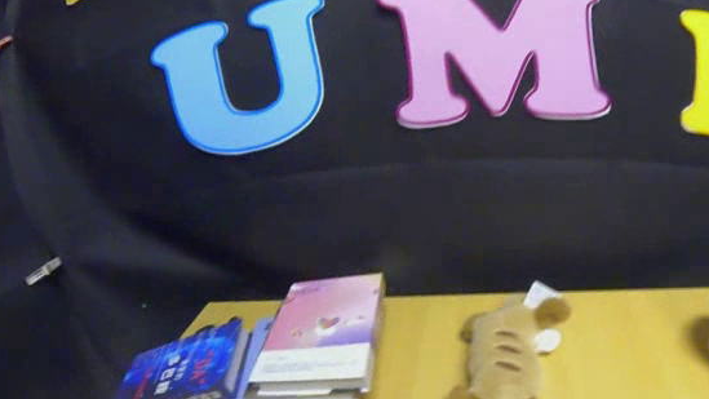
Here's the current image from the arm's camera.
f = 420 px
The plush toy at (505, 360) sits 46.5 cm from the camera.
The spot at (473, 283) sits 79.7 cm from the camera.
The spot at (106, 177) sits 93.6 cm from the camera.
